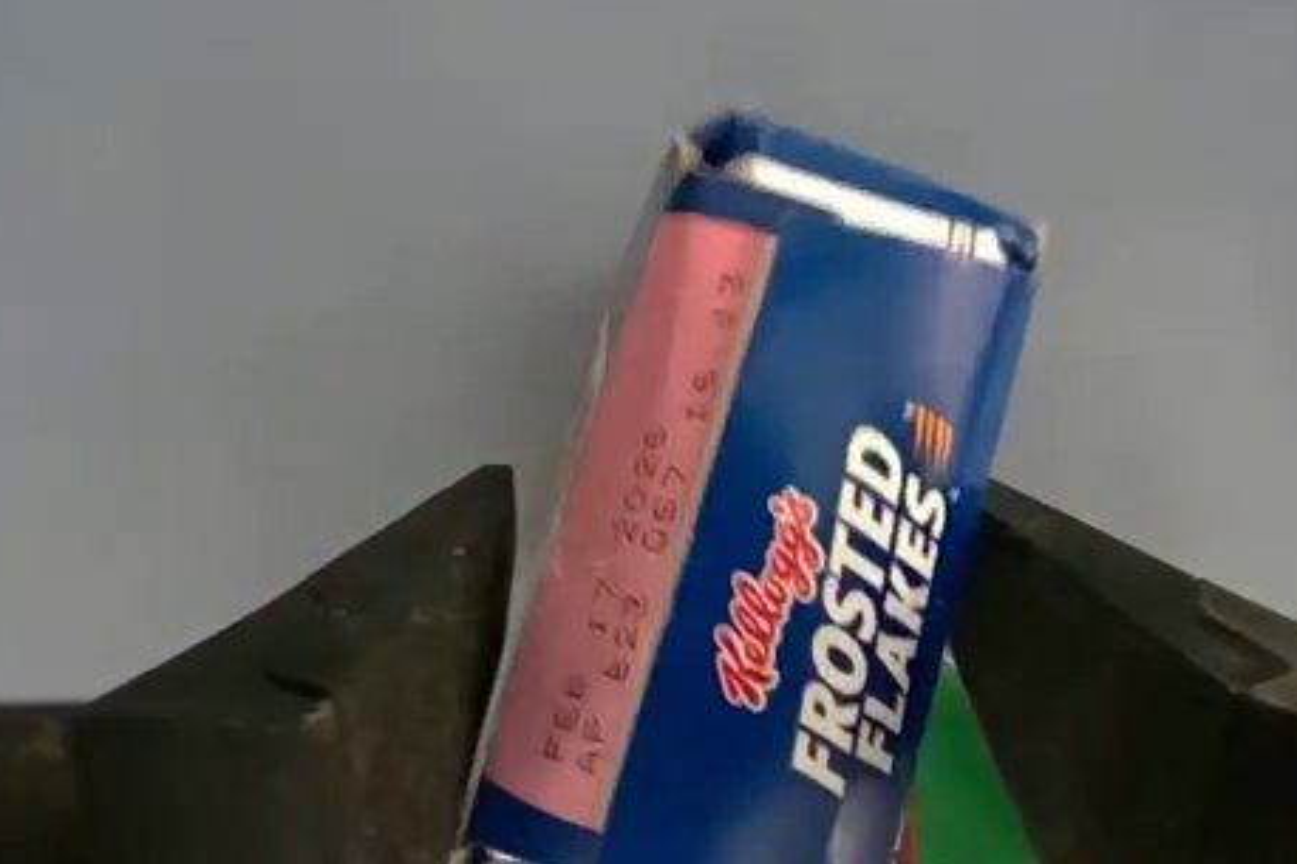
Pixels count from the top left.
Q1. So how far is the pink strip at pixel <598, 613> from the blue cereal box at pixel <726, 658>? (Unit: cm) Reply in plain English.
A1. distance from the pink strip at pixel <598, 613> to the blue cereal box at pixel <726, 658> is roughly 1.2 cm

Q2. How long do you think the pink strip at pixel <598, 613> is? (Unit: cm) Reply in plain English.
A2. Along its longest axis, the pink strip at pixel <598, 613> measures 5.4 cm.

